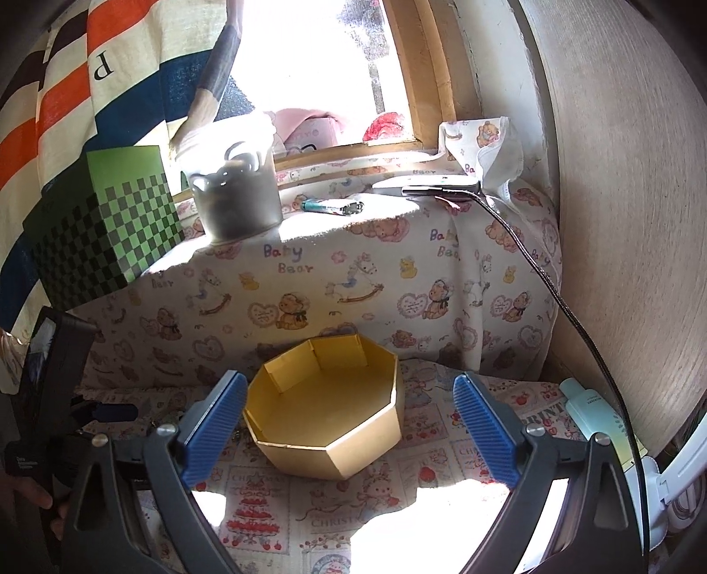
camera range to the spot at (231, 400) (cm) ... 9.0
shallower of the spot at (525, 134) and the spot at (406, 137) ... spot at (525, 134)
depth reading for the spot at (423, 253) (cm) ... 21.1
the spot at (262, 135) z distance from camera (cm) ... 19.0
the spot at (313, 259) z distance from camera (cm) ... 20.0
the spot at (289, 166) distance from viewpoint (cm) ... 30.2
